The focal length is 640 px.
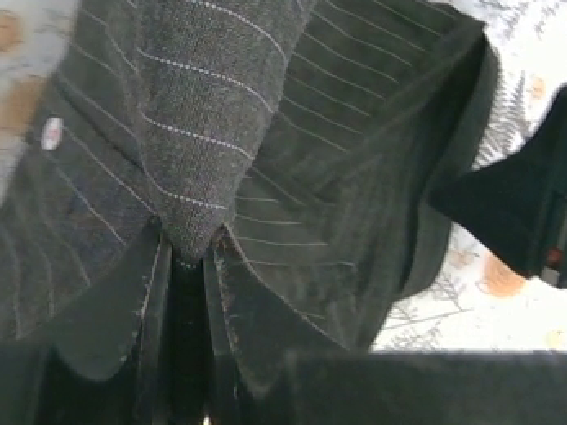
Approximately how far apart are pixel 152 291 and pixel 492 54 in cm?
35.6

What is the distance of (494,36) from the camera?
1.340 ft

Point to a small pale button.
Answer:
[51, 133]

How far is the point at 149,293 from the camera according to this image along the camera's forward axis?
0.099 meters

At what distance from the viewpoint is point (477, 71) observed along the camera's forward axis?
15.85 inches

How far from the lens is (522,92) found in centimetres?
43.0

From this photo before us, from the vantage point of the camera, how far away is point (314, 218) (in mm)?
375

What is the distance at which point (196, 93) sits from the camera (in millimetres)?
123

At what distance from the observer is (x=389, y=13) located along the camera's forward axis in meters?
0.367

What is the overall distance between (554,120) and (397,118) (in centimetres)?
9.8

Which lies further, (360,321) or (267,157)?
(360,321)

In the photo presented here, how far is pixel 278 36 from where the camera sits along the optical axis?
13.7 centimetres

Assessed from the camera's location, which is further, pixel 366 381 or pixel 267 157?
pixel 267 157

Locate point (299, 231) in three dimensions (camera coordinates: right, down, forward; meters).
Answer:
(0.008, 0.010, 0.371)

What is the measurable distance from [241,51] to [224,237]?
0.038 m

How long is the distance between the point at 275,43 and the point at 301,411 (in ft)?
0.341

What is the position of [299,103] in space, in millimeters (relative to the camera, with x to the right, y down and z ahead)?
(8, -59, 350)

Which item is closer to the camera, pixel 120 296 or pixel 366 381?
pixel 366 381
